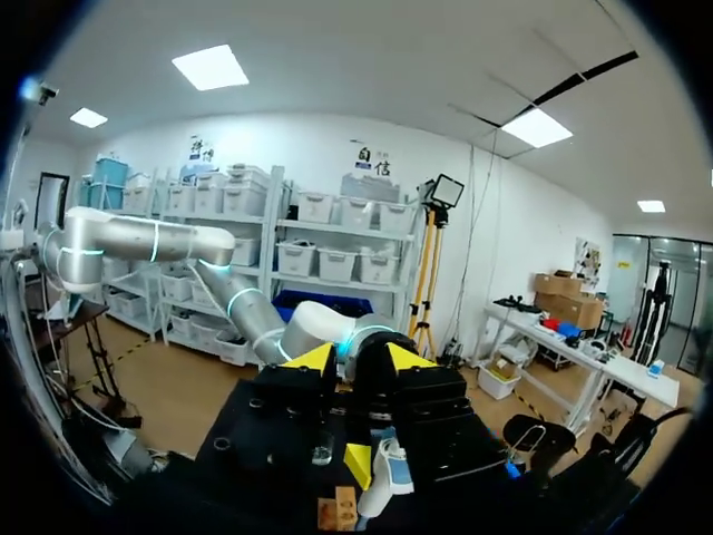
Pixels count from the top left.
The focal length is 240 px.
(1) Work out how far the surface at x=508, y=426 is from the camera's viewpoint. Round it.
Solution: The surface at x=508, y=426 sits about 3 ft away.
(2) Give me the depth of the surface at x=450, y=217. Round it.
Solution: 8 ft, roughly.
(3) What is the distance between the surface at x=254, y=176 and the surface at x=210, y=377, measured point to point? Round it.
Solution: Around 6 ft.
(4) How much distance separates the camera from the surface at x=254, y=176? Round it.
Solution: 6 ft or so.
